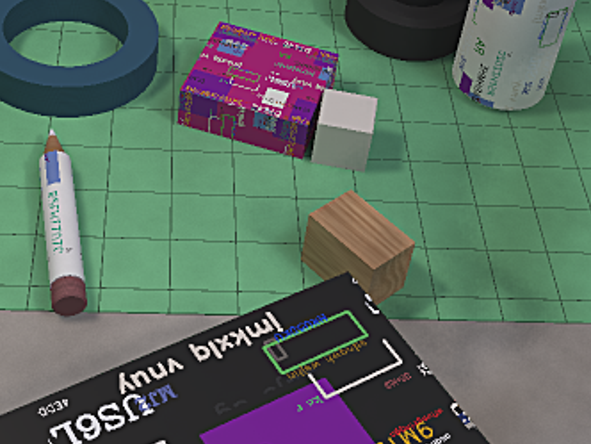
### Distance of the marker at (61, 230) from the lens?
Estimated at 64.0 cm.

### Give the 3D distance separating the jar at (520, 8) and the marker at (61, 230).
30.0 cm

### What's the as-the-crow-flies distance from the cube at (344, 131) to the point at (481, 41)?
11.5 cm

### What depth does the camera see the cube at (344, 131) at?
It's 70.3 cm away.

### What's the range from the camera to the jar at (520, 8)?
About 71.6 cm.

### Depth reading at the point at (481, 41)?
It's about 74.7 cm away.

